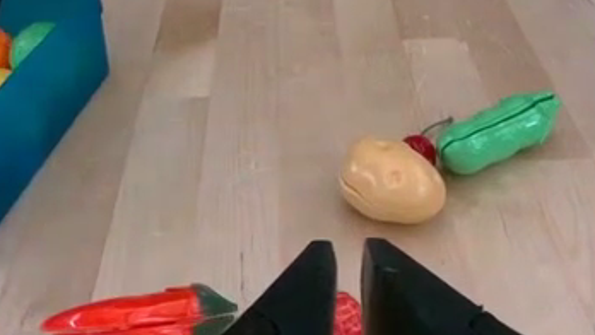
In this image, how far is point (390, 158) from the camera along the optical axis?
285 millimetres

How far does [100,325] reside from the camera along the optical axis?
23.4 centimetres

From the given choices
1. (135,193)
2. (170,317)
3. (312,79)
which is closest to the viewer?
(170,317)

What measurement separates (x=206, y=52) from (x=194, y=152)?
0.107 metres

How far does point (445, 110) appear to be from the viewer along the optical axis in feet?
1.186

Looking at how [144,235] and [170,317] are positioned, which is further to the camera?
[144,235]

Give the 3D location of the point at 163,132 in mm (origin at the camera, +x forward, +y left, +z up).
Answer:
(355, 86, 22)

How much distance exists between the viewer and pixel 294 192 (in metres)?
0.316

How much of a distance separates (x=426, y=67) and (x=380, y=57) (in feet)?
0.112

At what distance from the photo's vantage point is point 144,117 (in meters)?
0.364

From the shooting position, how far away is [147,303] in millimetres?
239

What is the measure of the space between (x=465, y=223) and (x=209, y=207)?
0.141 metres

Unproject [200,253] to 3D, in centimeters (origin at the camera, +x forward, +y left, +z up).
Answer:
(28.8, 5.0, -4.5)

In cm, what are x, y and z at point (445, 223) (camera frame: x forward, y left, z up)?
(29.8, -7.9, -3.0)

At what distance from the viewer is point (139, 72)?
1.309 feet

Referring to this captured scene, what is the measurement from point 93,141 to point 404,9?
262mm

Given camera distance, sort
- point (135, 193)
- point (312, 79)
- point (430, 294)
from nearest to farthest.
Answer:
point (430, 294)
point (135, 193)
point (312, 79)

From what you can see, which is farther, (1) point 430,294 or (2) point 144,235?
(2) point 144,235

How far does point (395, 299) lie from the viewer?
0.078 metres

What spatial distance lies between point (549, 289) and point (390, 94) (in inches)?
6.39

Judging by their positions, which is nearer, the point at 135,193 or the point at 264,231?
the point at 264,231

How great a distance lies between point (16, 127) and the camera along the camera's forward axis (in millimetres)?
298

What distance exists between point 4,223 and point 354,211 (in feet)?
0.639
